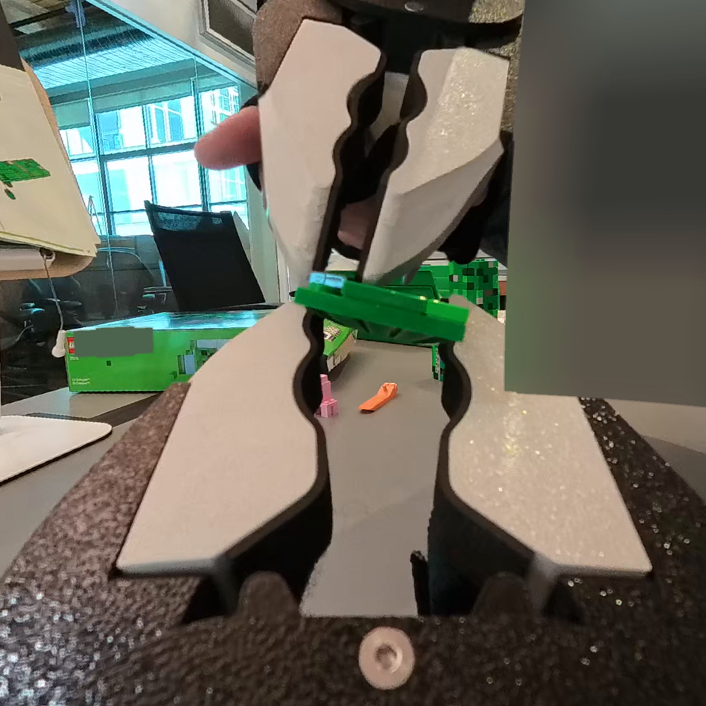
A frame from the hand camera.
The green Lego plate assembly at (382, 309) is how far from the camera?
10 cm
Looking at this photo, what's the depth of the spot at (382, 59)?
13 cm
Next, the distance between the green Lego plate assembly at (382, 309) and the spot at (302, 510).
5 cm
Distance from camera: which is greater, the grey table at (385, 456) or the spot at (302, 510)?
the grey table at (385, 456)
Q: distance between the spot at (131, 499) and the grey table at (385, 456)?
31 cm
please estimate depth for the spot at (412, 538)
26 cm
